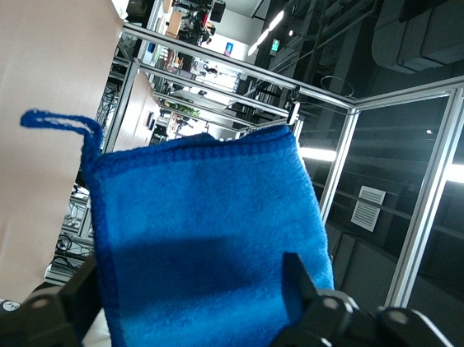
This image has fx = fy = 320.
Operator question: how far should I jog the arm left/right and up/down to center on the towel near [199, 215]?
3 mm right; 36 mm up
